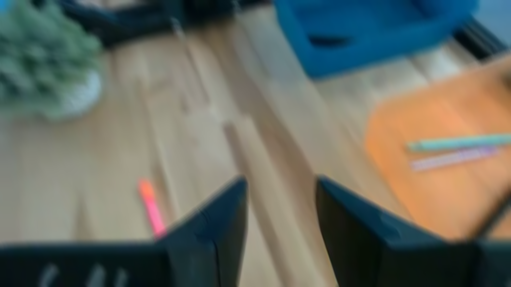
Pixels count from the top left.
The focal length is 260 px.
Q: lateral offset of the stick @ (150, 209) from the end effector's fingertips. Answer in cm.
14.5 to the left
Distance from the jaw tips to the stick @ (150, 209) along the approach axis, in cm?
16.8
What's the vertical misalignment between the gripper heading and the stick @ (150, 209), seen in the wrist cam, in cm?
12.7 down
